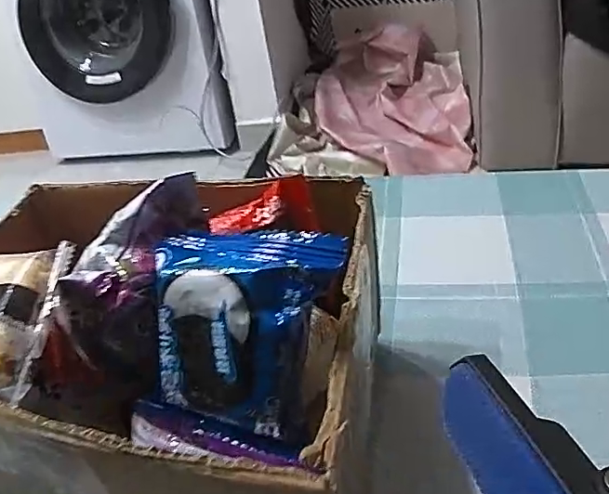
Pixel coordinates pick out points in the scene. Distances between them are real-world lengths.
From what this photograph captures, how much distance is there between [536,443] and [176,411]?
0.150 m

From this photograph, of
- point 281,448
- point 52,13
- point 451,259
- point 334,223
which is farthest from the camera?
point 52,13

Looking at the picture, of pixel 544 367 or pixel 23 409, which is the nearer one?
pixel 23 409

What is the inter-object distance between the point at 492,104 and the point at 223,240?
1.305 meters

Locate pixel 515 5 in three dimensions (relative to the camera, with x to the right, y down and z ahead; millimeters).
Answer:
(508, -540, 1174)

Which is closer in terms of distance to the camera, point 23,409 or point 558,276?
point 23,409

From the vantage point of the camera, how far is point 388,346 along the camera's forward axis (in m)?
0.355

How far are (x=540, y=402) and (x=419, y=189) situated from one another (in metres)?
0.249

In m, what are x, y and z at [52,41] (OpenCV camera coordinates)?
(-0.866, -0.719, 1.755)

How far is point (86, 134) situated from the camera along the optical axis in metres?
2.054

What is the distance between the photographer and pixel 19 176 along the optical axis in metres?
1.973

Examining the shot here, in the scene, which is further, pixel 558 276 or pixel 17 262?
pixel 558 276

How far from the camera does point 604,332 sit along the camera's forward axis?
333 mm

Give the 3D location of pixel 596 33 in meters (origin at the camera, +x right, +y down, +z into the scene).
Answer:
(0.697, -0.467, 1.133)

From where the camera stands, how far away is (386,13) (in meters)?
2.107

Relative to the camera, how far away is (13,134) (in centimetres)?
207.4

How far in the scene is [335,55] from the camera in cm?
218.8

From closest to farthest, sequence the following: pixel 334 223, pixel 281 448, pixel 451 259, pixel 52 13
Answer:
pixel 281 448
pixel 334 223
pixel 451 259
pixel 52 13

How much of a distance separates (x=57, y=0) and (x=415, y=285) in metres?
1.812

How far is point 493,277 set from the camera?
395 mm

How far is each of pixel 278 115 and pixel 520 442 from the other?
2.010 m

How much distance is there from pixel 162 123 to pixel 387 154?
2.864 feet

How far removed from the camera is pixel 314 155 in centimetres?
171.9
